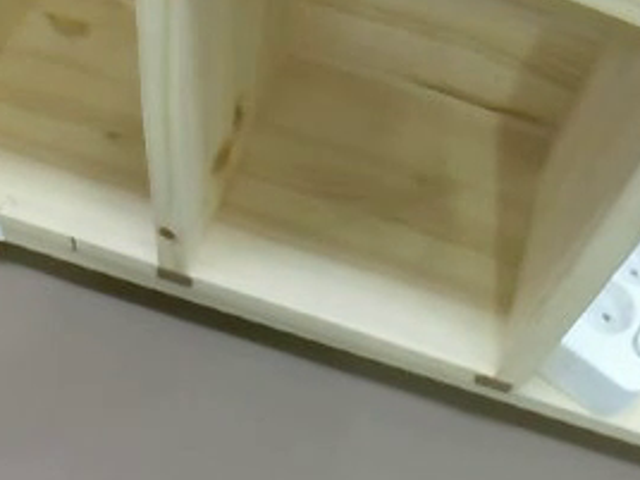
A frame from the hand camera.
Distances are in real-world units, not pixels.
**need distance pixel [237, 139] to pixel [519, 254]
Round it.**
Approximately 0.18 meters

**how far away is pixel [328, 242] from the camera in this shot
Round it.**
Approximately 0.49 meters

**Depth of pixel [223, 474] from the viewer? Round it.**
Approximately 0.48 meters

